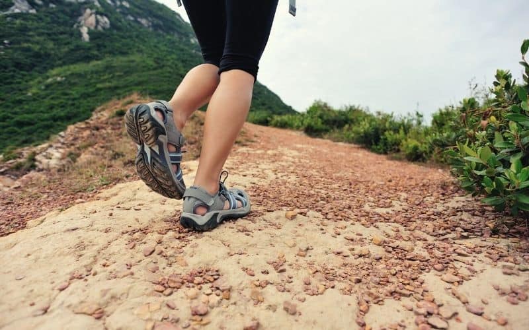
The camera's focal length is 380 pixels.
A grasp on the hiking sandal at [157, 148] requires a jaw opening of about 12 centimetres.
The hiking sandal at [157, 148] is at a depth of 89 centimetres.
